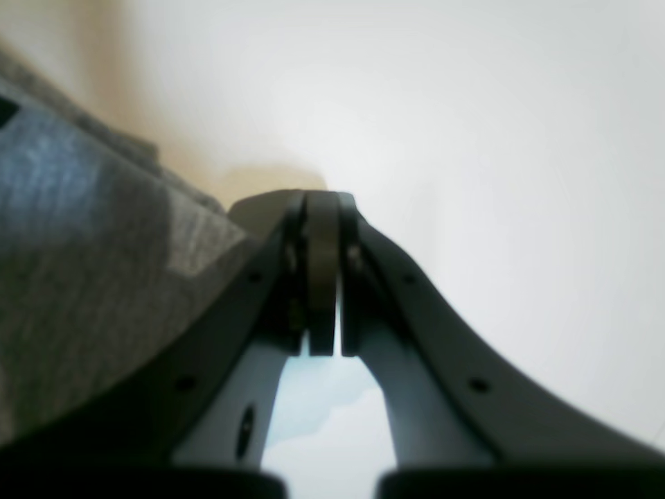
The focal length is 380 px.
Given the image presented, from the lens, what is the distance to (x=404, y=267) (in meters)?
0.086

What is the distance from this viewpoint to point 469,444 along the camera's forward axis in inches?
2.01

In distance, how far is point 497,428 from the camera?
50mm

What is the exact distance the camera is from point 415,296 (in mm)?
77

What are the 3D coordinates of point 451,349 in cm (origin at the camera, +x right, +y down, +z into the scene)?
(2.0, 1.7, 6.4)

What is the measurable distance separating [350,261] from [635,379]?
0.555 ft

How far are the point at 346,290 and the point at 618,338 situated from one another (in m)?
0.144

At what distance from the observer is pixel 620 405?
0.175 m

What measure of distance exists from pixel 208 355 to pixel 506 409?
46 mm

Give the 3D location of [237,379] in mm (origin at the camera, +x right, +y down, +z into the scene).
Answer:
(-16, 22, 63)

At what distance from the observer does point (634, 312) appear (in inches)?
6.53

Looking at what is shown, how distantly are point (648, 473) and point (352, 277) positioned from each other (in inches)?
2.45

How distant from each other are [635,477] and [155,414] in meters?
0.057

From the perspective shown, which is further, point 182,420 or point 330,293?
point 330,293

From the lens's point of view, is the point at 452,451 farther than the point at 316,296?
No

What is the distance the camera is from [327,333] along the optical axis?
9.4 centimetres

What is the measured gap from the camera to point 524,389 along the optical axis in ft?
0.188

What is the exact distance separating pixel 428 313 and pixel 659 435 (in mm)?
207

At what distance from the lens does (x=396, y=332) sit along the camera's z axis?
0.075 meters

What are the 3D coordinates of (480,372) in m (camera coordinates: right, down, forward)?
(0.023, 0.019, 0.060)

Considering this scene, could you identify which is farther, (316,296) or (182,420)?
(316,296)
